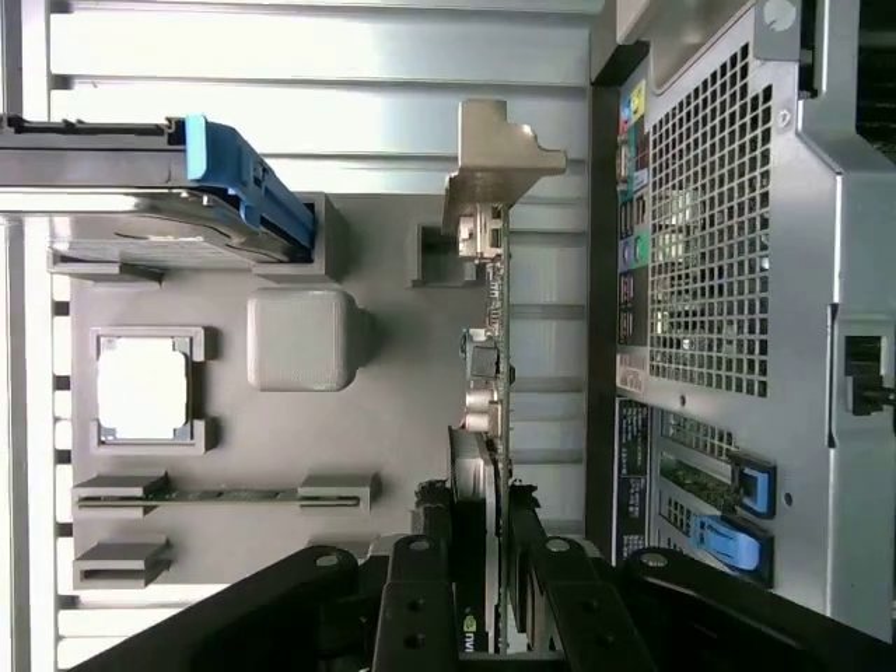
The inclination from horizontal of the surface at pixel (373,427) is 2 deg.
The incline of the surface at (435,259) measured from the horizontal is 23 deg.
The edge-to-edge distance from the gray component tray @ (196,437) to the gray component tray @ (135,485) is 12 mm.
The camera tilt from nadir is 1 deg.
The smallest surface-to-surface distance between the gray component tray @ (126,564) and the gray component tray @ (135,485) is 17 mm.
